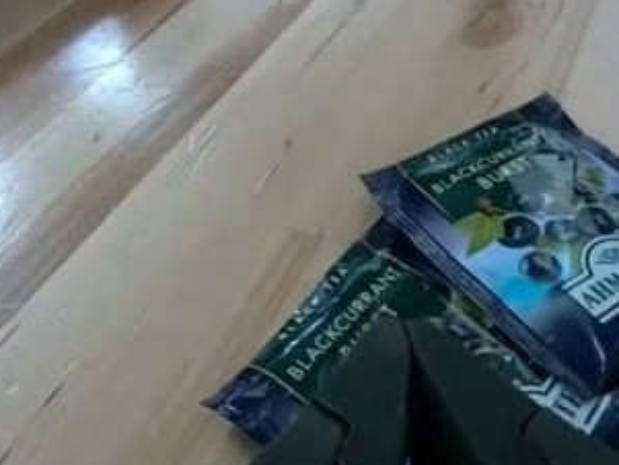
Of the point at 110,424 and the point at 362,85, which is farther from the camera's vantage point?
the point at 362,85

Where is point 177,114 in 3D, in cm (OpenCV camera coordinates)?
(-4.0, -3.6, 20.9)

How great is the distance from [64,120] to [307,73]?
3.05 inches

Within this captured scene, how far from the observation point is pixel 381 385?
0.257 feet

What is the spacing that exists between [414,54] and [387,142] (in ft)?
0.145

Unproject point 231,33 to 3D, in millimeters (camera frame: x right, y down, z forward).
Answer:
(-27, -70, 236)

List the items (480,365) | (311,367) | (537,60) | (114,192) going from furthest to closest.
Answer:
(537,60) > (114,192) > (311,367) > (480,365)

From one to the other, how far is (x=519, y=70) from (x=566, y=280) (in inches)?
3.45

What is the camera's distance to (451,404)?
0.074 metres

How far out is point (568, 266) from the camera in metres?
0.146

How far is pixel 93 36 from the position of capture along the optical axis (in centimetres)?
24.4

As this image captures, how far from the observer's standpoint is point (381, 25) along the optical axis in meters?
0.230

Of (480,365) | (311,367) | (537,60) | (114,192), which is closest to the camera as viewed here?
(480,365)

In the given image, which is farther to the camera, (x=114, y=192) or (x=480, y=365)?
(x=114, y=192)

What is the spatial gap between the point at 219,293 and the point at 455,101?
9.3cm

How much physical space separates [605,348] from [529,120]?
7.5 cm

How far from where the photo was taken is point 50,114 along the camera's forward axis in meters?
0.215

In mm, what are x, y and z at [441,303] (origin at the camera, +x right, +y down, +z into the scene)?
(29, 16, 145)

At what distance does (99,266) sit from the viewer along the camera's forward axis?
6.69 inches

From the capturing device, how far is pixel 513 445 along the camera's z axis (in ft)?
0.210

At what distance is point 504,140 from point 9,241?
0.441ft

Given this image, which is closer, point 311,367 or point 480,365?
point 480,365

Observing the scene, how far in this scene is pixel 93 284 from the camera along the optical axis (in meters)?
0.167
